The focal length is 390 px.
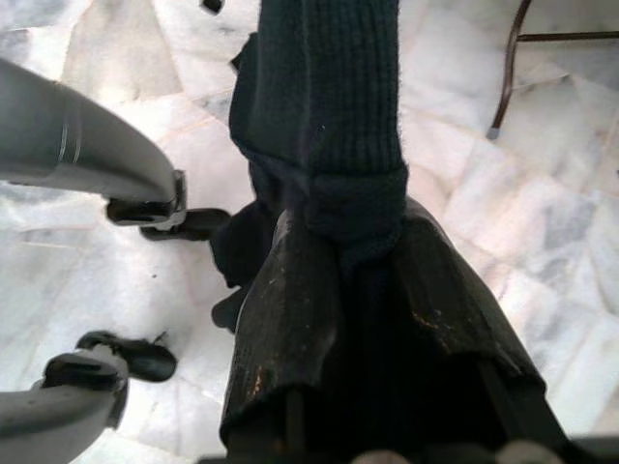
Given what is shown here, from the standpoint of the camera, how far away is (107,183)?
36.1cm

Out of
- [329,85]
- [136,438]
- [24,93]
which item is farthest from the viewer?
[136,438]

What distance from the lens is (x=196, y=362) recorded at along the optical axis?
72.4cm

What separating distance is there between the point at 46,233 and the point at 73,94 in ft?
1.822

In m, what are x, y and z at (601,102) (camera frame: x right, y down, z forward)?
(0.727, -0.306, 0.962)

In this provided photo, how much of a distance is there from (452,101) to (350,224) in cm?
97.5

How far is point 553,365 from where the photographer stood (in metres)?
0.832

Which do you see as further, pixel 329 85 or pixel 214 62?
pixel 214 62

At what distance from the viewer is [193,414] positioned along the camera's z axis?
0.705m

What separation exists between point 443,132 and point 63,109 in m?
0.809

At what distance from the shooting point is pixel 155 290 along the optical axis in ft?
2.442

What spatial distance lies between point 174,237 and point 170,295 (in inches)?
4.42

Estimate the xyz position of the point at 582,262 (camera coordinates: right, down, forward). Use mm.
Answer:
(626, 84, 882)

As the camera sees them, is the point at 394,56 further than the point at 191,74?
No

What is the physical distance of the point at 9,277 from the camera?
2.381ft

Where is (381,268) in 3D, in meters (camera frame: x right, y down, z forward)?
(0.012, 0.007, 0.066)

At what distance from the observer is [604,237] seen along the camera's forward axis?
0.899m

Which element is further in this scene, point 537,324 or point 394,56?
point 537,324

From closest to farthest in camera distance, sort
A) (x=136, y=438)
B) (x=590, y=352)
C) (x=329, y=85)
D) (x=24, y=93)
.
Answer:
1. (x=329, y=85)
2. (x=24, y=93)
3. (x=136, y=438)
4. (x=590, y=352)

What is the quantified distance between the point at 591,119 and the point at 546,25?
269 millimetres

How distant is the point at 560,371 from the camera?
83.0 centimetres

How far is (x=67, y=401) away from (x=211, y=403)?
0.398 metres

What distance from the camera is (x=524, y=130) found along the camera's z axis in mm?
932
